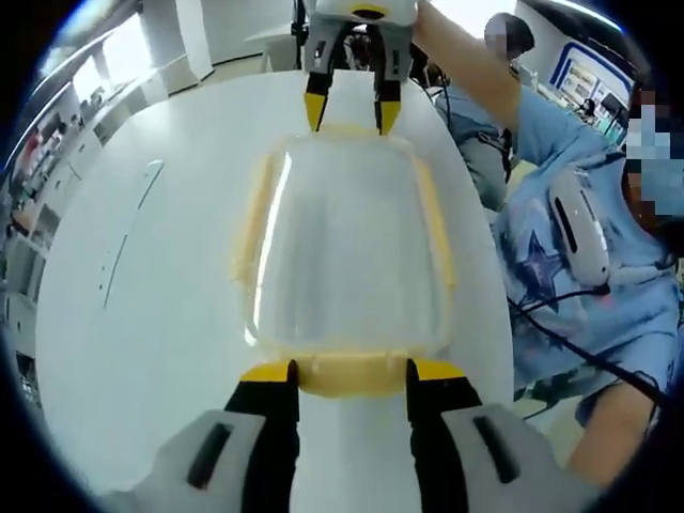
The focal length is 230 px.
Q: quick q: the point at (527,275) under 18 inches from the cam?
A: Yep.
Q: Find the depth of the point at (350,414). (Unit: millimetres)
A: Roughly 167 millimetres.
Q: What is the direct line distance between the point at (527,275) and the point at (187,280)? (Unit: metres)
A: Roughly 0.446 metres.
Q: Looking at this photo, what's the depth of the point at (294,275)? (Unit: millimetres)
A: Roughly 222 millimetres.
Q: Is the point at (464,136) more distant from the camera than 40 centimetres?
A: Yep.
